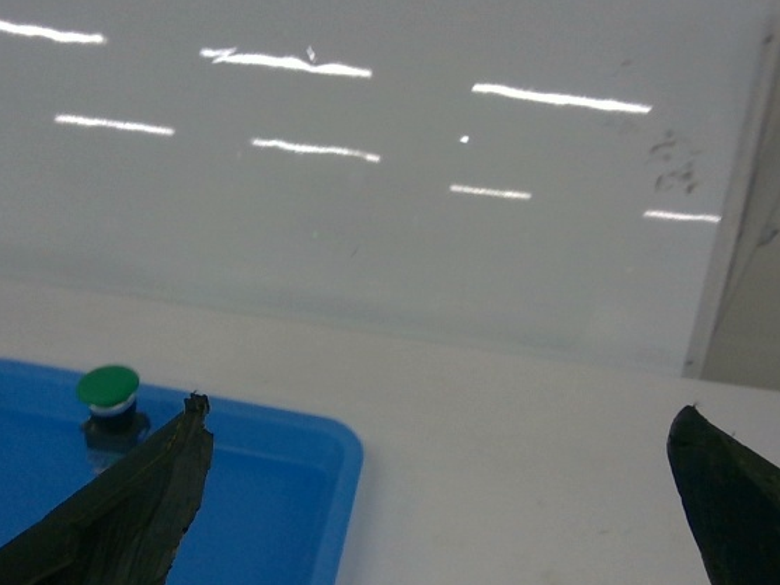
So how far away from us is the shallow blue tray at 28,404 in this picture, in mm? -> 435
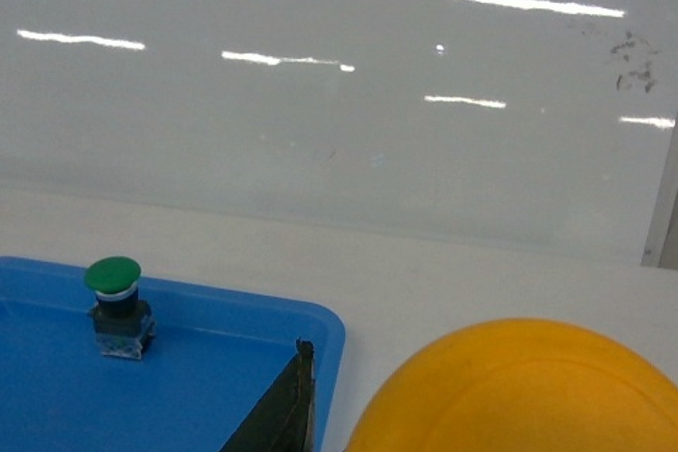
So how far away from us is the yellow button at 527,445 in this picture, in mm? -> 66
